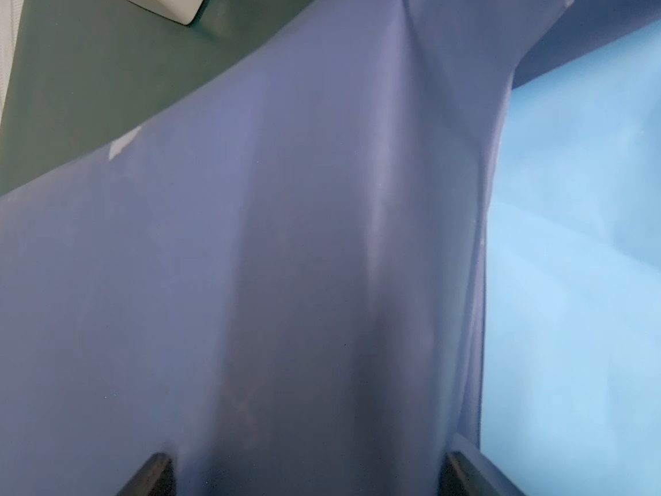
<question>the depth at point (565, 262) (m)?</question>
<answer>0.123 m.</answer>
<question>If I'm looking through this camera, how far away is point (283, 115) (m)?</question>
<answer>0.090 m.</answer>
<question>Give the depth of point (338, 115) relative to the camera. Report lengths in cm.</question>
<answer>8.2 cm.</answer>
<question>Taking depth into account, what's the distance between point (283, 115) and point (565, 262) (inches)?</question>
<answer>3.7 in.</answer>
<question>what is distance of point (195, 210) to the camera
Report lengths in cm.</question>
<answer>10.1 cm.</answer>
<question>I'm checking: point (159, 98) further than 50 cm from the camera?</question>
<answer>No.</answer>
